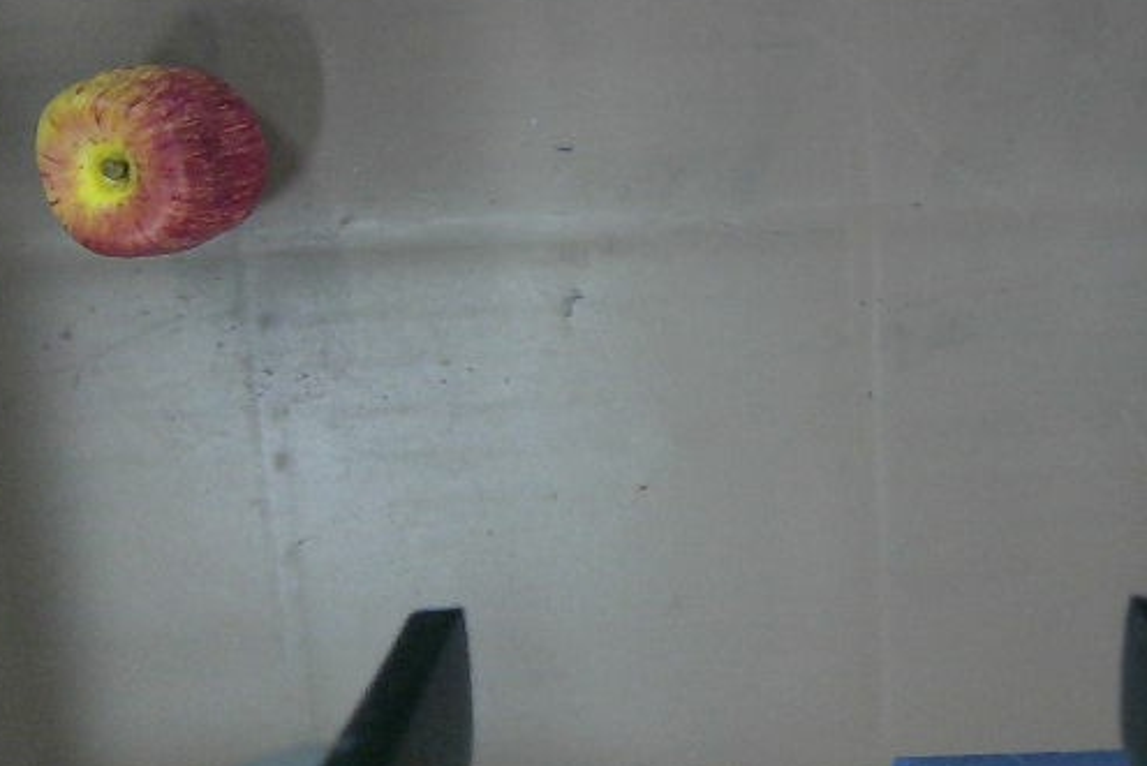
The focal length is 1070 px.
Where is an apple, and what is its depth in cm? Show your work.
Position in the image: (153, 156)
Endpoints: (130, 68), (175, 250)
Size in the image = sqrt((175 - 130)**2 + (250 - 68)**2) = 187 px
Actual size ~ 6.4 cm
Distance from the camera = focal length * actual size / size in the image = 1070 * 6.4 / 187 = 36.6 cm
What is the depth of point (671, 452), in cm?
43.3
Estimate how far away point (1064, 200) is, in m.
0.414
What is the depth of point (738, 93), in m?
0.411
